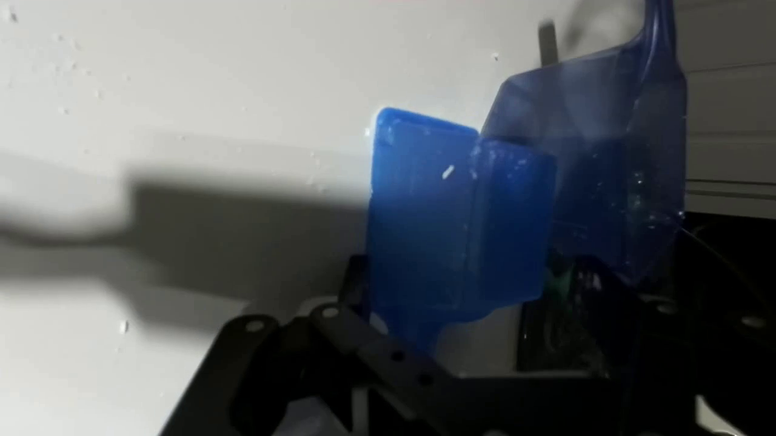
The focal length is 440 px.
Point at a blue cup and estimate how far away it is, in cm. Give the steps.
Position in the image: (449, 224)
Edge pixels: (368, 224), (545, 246)
Size in the image = √((545 − 368)² + (246 − 224)²) = 178 px
Physical size ≈ 6.5 cm
Depth = focal length × physical size / size in the image = 440 × 6.5 / 178 = 16.1 cm
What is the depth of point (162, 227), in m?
0.117
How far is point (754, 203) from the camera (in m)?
1.242
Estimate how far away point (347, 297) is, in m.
0.128
